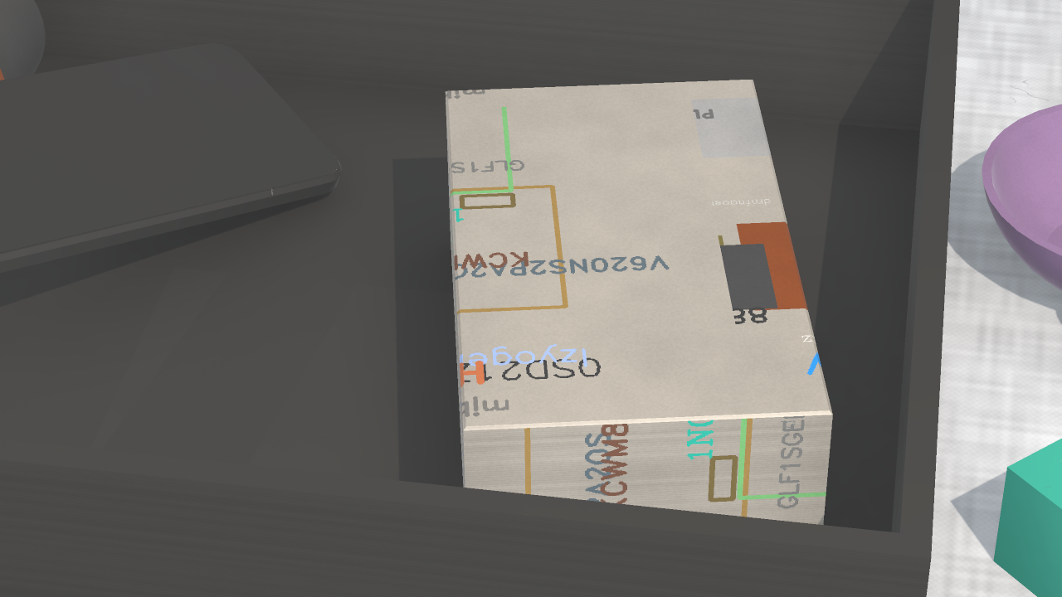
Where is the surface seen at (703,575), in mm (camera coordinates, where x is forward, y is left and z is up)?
(597, -42, -68)

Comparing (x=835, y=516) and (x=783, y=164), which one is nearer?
(x=835, y=516)

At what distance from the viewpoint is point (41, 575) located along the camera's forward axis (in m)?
0.64

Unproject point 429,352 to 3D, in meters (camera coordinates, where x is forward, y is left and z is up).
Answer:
(0.759, 0.031, -0.017)

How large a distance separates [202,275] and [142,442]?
0.270ft

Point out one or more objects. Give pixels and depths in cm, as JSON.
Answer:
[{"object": "box", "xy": [631, 302], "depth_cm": 68.1}]

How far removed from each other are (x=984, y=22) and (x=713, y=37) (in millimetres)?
129

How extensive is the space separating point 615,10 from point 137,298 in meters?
0.19

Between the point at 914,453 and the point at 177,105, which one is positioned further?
the point at 177,105

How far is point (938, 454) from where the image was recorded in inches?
28.49

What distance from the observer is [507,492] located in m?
0.60

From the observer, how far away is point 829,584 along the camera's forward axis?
1.940 ft

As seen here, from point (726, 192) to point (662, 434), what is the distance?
0.11 metres

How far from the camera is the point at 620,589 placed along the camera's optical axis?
60.4cm

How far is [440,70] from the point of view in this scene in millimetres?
872

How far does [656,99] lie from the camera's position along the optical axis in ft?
2.50

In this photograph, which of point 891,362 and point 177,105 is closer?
point 891,362

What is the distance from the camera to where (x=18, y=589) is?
640mm
